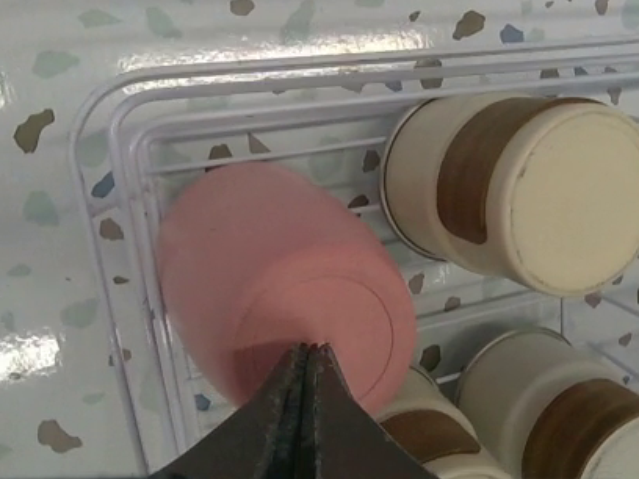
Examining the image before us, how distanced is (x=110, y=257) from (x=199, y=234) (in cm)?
9.4

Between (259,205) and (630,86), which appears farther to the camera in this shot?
(630,86)

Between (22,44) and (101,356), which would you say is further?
(101,356)

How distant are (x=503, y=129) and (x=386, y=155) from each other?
70mm

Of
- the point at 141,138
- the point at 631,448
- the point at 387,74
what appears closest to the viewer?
the point at 631,448

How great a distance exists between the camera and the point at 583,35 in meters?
0.316

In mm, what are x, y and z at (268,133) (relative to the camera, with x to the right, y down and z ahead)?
(-22, -47, 274)

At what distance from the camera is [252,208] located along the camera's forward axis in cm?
18.1

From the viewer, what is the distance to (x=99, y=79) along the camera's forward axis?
0.250 meters

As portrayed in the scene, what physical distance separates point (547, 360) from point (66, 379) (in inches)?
8.30

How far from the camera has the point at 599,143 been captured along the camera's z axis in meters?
0.192

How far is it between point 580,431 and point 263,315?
0.485 feet

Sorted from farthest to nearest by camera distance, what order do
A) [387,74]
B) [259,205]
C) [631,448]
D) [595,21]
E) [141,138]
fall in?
[595,21]
[387,74]
[141,138]
[631,448]
[259,205]

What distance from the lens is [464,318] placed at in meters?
0.318

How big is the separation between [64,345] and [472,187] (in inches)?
7.10

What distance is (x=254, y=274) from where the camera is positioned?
0.149 metres

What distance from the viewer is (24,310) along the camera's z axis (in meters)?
0.254

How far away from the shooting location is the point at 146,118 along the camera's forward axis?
25.8 centimetres

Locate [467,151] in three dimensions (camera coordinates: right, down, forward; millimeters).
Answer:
(50, -30, 206)

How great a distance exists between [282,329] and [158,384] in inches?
5.79

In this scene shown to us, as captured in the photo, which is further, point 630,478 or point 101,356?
point 101,356

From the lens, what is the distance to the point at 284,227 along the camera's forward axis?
0.163m

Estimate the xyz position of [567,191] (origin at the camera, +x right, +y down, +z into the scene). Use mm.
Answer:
(79, -15, 191)
